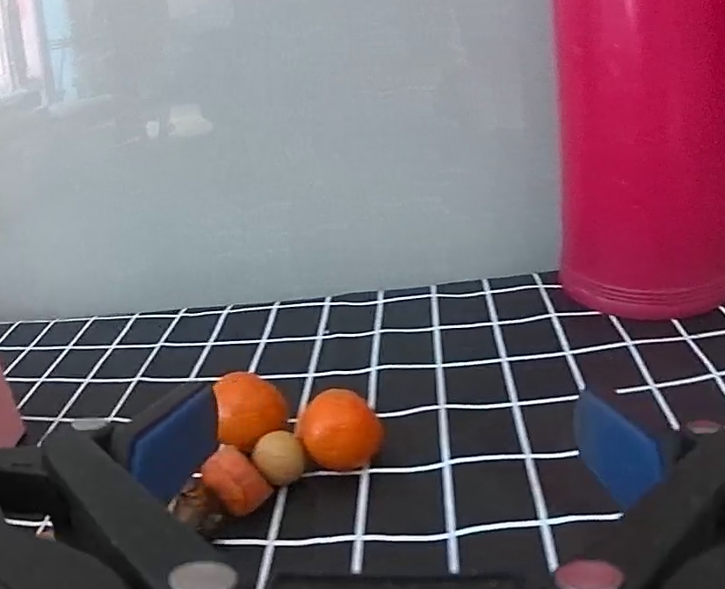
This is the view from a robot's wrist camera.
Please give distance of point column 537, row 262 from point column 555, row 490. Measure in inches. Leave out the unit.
10.8

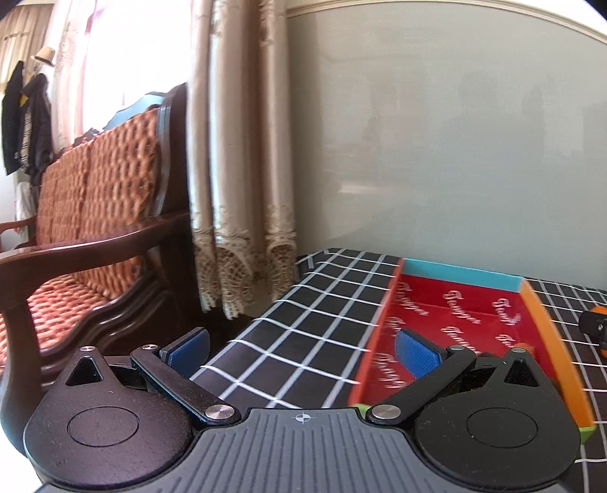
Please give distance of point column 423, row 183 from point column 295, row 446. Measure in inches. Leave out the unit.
20.8

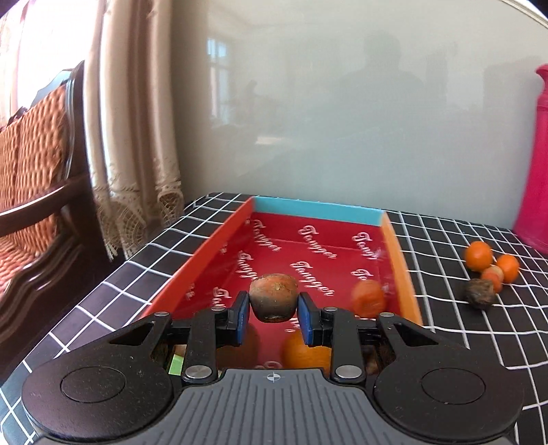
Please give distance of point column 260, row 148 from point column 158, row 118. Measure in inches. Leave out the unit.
9.0

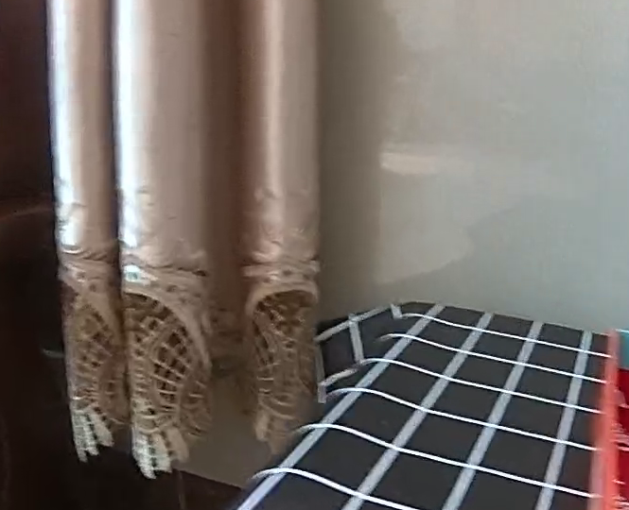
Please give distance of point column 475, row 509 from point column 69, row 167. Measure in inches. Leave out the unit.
14.9

